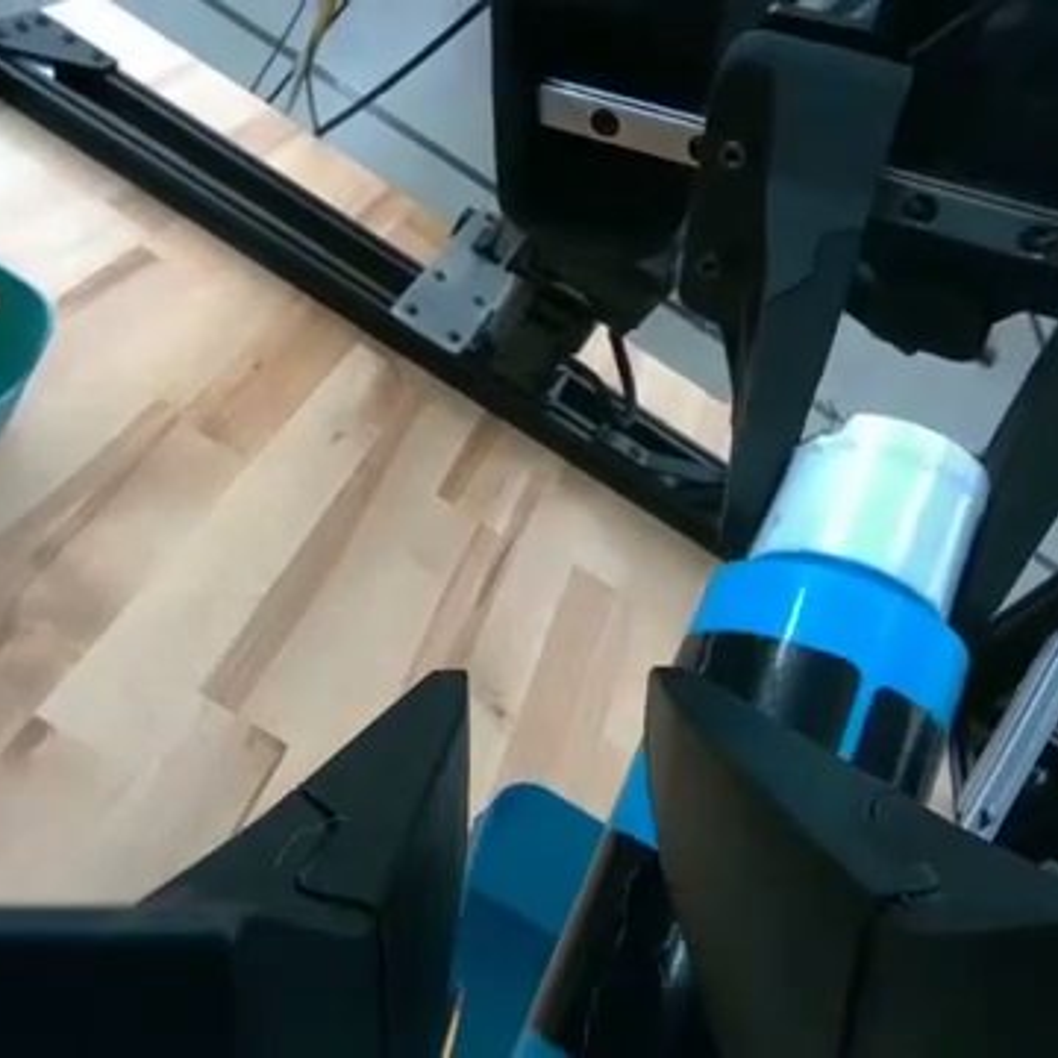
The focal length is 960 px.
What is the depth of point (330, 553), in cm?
46.5
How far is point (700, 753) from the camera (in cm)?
8.8
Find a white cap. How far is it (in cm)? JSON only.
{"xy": [877, 504], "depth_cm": 11.6}
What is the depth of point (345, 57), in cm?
274.6
